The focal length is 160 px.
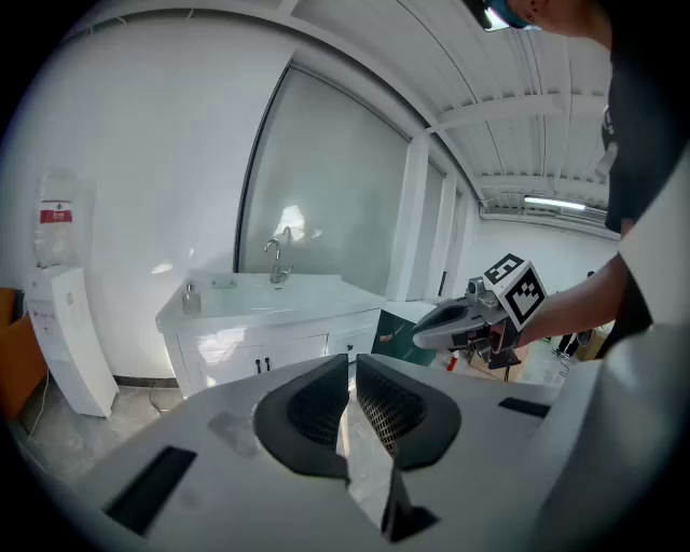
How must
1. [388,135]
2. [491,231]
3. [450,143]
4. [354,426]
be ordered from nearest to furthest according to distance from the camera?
[354,426], [388,135], [450,143], [491,231]

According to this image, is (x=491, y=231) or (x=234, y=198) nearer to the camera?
(x=234, y=198)

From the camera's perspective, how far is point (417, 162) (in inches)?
60.70

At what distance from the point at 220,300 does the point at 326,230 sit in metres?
0.885

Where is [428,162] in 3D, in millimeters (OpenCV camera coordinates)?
(1129, -1580, 1865)

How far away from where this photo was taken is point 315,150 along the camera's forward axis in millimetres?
1017

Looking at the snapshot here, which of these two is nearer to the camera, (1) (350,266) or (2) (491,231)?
(1) (350,266)

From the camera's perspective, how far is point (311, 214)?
3.708 feet

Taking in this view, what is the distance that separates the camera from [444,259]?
2231 millimetres

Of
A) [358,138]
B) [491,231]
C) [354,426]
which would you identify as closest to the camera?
[354,426]

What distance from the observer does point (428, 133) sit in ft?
4.824

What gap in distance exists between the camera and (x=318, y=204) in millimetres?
1146

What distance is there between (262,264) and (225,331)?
0.636 m

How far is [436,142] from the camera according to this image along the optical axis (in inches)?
63.50

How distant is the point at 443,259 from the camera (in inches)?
88.19

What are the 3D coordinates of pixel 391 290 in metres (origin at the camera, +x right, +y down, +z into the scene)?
(0.500, 0.173, 1.794)

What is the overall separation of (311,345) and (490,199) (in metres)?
4.134

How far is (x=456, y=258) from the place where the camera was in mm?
2667

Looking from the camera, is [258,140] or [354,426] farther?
[258,140]

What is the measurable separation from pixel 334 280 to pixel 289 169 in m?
0.849

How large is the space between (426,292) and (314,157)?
7.638 feet

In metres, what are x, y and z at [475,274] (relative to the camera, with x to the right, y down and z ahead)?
(2.969, -0.020, 3.197)

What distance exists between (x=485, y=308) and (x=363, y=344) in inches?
30.88
